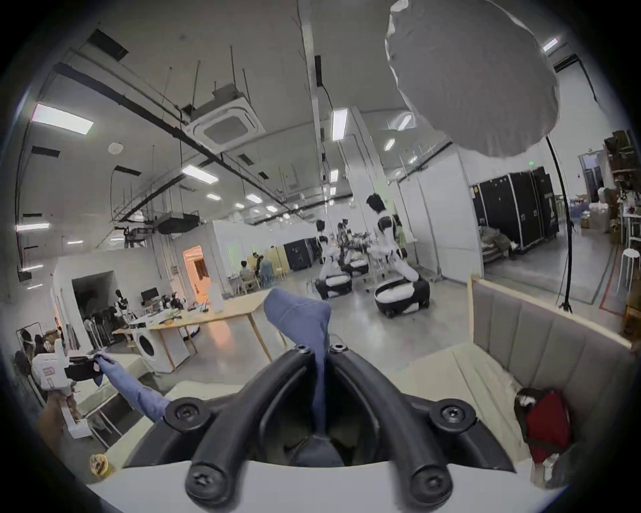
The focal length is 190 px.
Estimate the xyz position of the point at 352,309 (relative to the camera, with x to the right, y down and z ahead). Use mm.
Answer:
(501, 830, 2890)

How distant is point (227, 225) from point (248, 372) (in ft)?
22.336

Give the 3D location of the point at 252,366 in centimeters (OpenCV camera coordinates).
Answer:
(-81.8, 132.1, 193.3)

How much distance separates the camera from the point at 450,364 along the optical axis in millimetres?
658

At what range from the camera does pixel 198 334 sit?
3.374 meters

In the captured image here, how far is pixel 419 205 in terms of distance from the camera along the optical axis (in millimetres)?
2890

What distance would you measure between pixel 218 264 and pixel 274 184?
503.6cm

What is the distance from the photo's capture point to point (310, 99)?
3183mm

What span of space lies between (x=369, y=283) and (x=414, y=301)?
183.3 cm

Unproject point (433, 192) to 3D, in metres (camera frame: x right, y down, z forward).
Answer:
(1.661, -0.940, 2.378)

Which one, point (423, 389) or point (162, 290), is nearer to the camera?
point (423, 389)

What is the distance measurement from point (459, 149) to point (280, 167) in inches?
311.30

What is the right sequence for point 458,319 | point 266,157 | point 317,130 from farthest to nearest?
1. point 266,157
2. point 317,130
3. point 458,319

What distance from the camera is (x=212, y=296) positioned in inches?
71.97

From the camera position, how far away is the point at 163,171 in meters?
4.591

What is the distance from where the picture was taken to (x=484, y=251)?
248.9 centimetres

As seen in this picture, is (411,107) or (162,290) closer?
(411,107)

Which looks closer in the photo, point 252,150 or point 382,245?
point 382,245

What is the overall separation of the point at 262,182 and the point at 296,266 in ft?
15.232

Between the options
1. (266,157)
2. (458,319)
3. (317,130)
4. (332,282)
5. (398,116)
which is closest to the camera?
(458,319)

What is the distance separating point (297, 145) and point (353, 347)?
7116mm

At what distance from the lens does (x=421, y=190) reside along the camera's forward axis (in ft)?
8.706

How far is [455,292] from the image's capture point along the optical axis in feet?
7.089
